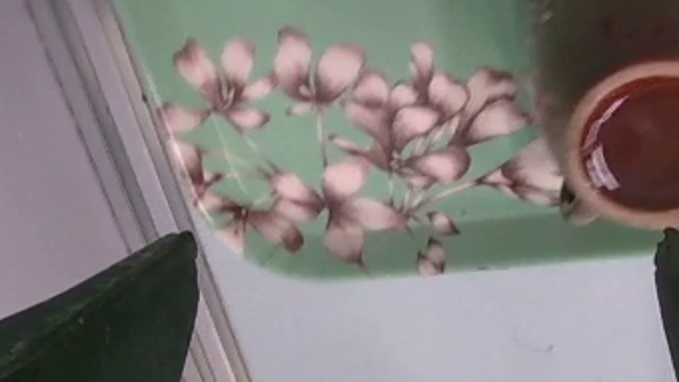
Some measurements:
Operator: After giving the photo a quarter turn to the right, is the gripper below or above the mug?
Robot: Above
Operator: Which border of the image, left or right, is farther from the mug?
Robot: Left
